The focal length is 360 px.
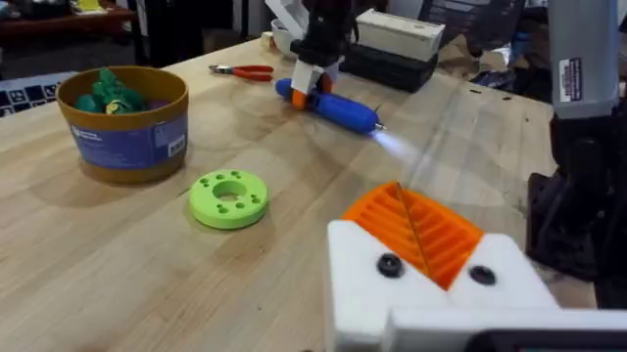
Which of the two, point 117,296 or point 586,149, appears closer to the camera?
point 117,296

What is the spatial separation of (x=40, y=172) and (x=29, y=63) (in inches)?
47.12

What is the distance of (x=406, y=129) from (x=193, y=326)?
48.1 centimetres

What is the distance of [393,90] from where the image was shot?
2.580 feet

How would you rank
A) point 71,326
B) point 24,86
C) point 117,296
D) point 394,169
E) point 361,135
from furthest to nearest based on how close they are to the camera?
point 24,86 > point 361,135 > point 394,169 > point 117,296 > point 71,326

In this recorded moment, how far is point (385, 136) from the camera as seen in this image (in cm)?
60.5

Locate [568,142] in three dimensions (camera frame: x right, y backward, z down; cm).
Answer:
(27.8, -38.4, -4.0)

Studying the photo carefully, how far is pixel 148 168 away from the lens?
0.41 metres

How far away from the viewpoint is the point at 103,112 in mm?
408

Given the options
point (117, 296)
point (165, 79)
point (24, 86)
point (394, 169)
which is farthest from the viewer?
point (24, 86)

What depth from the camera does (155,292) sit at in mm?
314

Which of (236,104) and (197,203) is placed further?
(236,104)

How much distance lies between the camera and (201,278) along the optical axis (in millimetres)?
332

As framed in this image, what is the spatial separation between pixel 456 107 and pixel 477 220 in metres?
0.38

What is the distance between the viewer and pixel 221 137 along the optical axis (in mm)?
538

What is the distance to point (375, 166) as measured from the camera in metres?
0.52

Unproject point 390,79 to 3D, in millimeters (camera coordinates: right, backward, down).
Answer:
(176, -788, -221)

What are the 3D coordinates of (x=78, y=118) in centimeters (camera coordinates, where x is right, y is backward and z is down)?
(-23.5, -36.1, -6.2)

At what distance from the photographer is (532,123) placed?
72.7cm

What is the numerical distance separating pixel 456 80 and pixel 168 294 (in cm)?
83.3

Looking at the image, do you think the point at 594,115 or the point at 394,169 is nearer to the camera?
the point at 594,115

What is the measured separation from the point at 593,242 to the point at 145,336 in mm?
482

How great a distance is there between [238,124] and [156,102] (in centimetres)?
13.3
